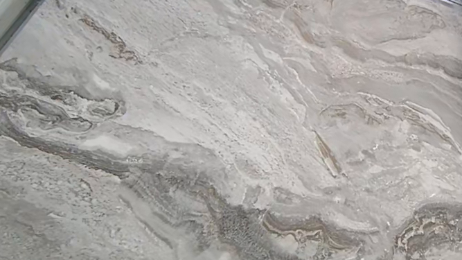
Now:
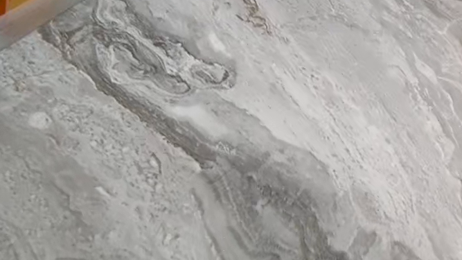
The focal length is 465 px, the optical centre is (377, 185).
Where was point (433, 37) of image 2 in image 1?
[273, 26]
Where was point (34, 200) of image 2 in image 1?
[7, 235]
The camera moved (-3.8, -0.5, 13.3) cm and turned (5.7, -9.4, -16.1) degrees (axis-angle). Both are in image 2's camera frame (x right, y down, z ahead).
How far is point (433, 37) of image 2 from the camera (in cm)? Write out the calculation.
In image 1: (273, 26)
Lens distortion: small, but non-square pixels can throw off triangulation
Estimated depth ≈ 40.8 cm
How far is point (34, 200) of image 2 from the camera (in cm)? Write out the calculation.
In image 1: (7, 235)
Lens distortion: small
Corrected for the turn = (7, 235) rotated by (-5.7, 9.4, 16.1) degrees = (111, 189)
Parallax in x = 111 - 34 = 77 px
Pixels from centre = 111 - 377 = -266 px
Depth = (focal length × move right - pixels from centre × move ahead) / parallax = (465 × (-3.8) - (-266) × 13.3) / 77 = (-1767 - (-3537.8)) / 77 = 1770.8 / 77 = 23.0 cm
